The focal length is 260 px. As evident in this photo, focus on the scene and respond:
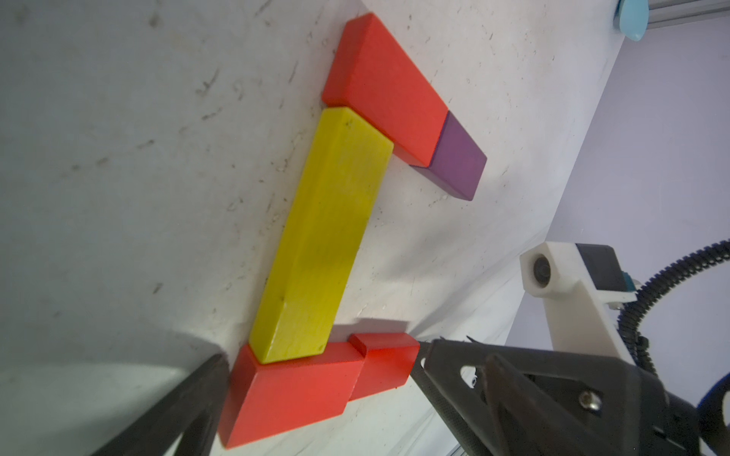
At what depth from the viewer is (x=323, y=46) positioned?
3.52 inches

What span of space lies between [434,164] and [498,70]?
101 mm

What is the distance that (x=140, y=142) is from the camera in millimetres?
65

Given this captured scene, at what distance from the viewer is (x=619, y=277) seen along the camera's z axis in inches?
6.41

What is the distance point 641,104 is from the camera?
41.7 cm

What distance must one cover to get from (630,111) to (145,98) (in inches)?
25.02

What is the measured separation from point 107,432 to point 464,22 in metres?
0.216

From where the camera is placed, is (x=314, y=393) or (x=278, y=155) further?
(x=314, y=393)

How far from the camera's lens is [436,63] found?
0.131 metres

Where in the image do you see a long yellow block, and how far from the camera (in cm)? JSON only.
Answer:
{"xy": [328, 229], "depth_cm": 9.4}

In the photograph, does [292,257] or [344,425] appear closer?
[292,257]

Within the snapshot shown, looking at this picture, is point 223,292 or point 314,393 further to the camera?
point 314,393

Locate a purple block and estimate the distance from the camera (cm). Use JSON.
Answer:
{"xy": [458, 161], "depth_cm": 14.3}

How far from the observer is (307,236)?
90 millimetres

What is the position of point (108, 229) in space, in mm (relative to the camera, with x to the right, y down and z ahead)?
(-64, 1, 65)

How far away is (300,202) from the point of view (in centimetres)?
9.3

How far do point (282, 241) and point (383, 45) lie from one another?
0.075 m

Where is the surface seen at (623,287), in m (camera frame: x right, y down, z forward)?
(0.167, 0.037, 0.161)

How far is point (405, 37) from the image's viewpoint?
112 mm
